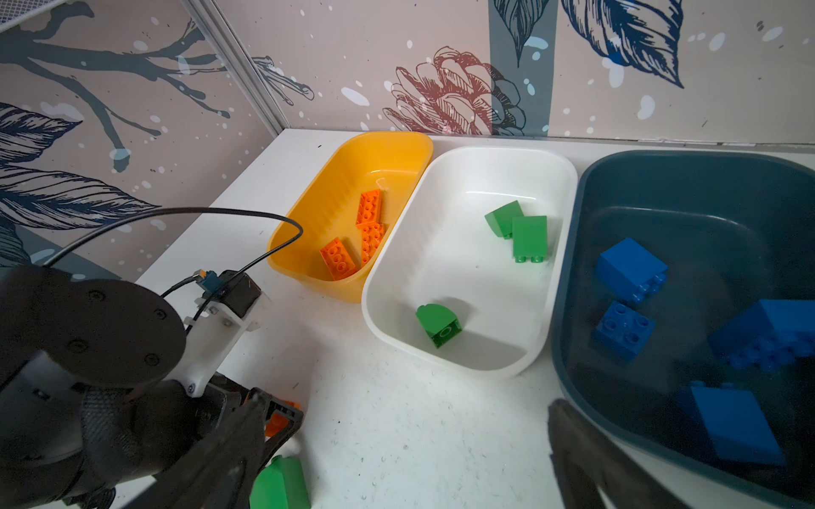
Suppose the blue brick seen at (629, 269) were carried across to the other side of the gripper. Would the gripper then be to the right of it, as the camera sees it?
Yes.
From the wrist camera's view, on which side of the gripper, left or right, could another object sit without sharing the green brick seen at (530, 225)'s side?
Left.
